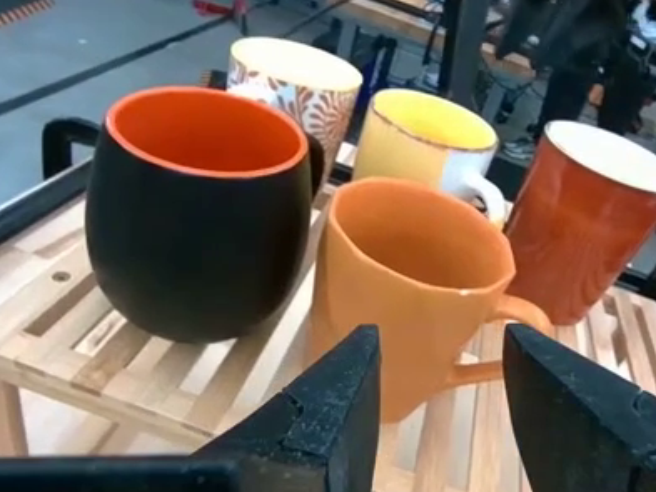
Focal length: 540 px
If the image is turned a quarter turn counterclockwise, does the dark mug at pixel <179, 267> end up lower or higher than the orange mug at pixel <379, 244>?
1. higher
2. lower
2

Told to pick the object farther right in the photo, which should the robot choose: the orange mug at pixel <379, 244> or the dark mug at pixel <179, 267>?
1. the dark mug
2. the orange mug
2

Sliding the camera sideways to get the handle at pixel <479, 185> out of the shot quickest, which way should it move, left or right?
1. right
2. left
2

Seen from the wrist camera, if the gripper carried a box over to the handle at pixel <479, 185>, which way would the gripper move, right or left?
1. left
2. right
2

